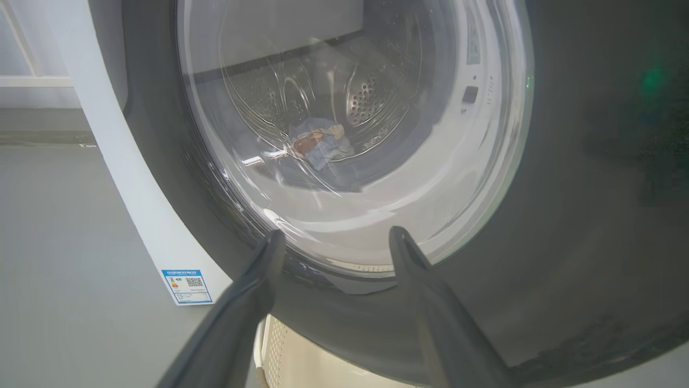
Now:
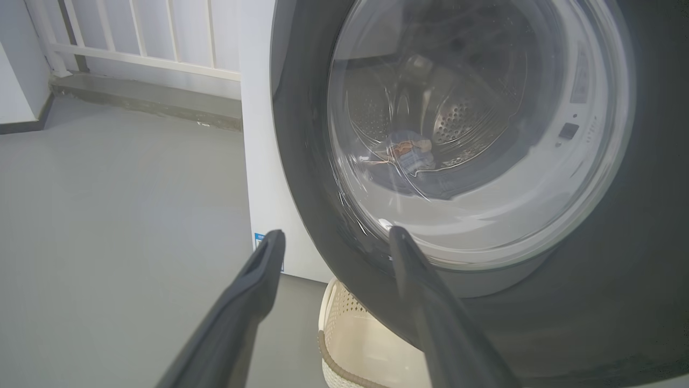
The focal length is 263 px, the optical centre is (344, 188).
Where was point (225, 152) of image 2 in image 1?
hidden
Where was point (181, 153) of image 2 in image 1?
[61, 188]
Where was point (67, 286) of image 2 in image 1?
out of view
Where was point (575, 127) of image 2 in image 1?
[475, 90]
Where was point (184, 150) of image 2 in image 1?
[66, 182]
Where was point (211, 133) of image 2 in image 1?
[98, 156]
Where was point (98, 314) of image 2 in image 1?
out of view
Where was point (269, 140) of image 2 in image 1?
[137, 159]
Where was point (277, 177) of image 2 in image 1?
[162, 201]
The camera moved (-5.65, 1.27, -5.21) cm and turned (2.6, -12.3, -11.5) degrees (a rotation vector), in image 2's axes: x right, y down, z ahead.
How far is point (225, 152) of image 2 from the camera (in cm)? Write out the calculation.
In image 1: hidden, so can't triangulate
Depth by eye ≈ 104.1 cm
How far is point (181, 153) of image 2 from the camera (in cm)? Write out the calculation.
In image 1: (61, 188)
Lens distortion: too large to triangulate
Depth by eye ≈ 100.6 cm
